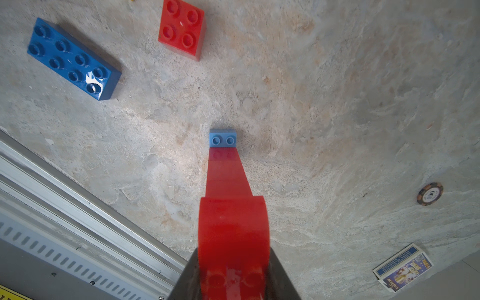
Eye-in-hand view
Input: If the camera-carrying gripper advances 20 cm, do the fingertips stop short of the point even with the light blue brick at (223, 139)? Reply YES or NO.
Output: NO
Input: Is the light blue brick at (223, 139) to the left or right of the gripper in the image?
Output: left
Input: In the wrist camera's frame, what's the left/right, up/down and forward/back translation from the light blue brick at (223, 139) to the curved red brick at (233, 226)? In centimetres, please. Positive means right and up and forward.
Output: +1.2, -4.8, -12.1
